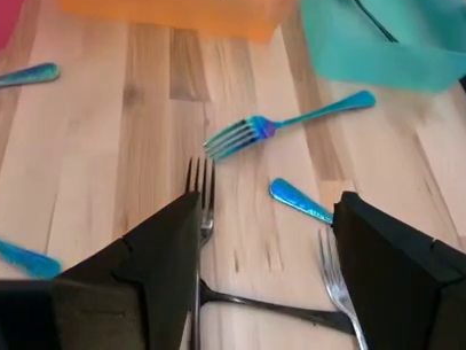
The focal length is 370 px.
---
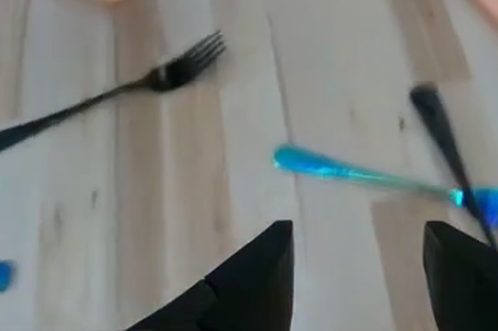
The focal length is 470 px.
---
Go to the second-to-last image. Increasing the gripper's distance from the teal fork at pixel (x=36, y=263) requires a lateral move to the right.
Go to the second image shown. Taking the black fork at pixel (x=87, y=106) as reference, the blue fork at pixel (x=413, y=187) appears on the right side in the photo.
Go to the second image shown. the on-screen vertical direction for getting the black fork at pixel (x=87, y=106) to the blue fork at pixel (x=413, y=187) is down
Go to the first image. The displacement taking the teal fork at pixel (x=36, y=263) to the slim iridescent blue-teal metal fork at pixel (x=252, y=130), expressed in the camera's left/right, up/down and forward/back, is 15.4 centimeters to the right, 9.5 centimeters up and 7.9 centimeters forward.
